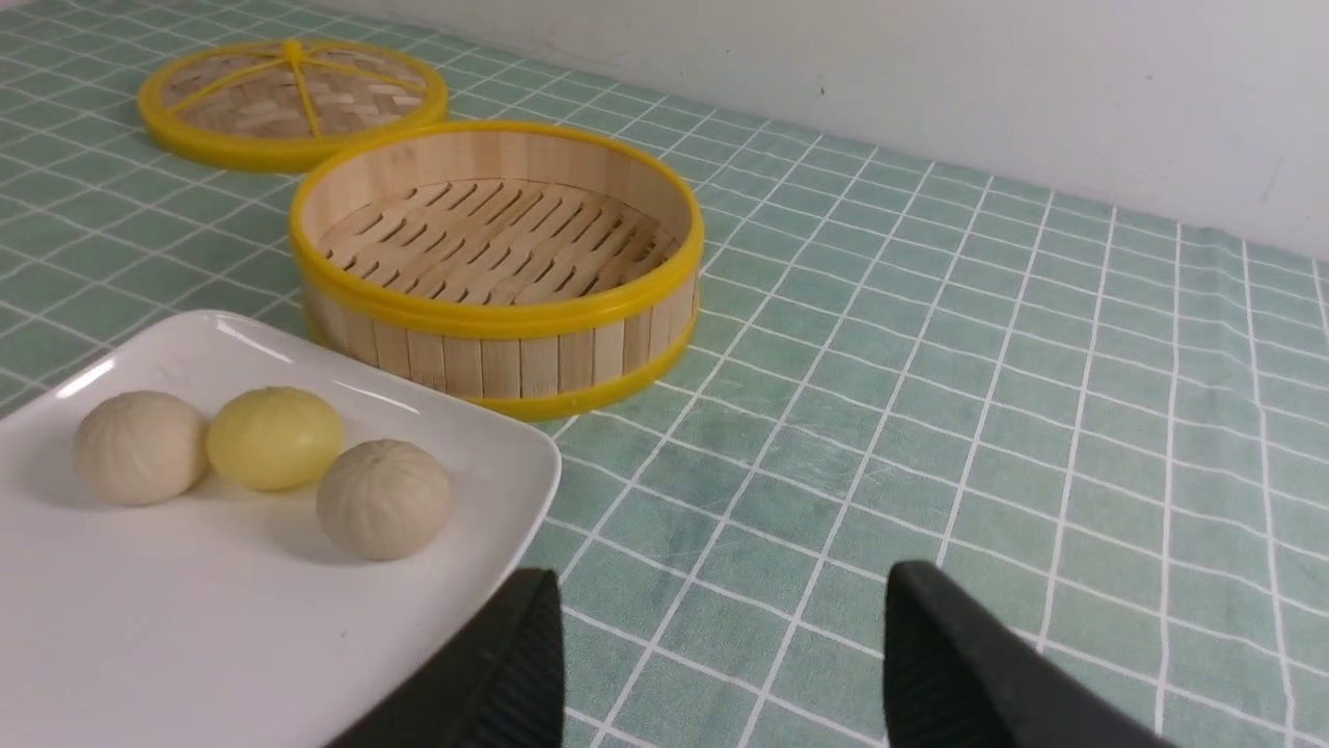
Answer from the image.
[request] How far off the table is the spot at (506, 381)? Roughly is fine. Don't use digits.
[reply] Twenty-five millimetres
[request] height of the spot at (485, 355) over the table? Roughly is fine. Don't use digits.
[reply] Forty-one millimetres
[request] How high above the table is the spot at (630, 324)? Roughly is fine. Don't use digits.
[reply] Forty-seven millimetres
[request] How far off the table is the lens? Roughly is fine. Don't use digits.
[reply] Three hundred twelve millimetres
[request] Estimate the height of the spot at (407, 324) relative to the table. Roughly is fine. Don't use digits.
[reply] Fifty-four millimetres
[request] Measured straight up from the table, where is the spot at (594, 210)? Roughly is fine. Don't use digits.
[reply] Twenty-six millimetres
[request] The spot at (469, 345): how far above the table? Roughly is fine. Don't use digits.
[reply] Forty-six millimetres
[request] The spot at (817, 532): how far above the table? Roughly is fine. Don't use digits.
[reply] Zero millimetres
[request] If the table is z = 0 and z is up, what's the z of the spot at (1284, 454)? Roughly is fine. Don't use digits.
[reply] Zero millimetres
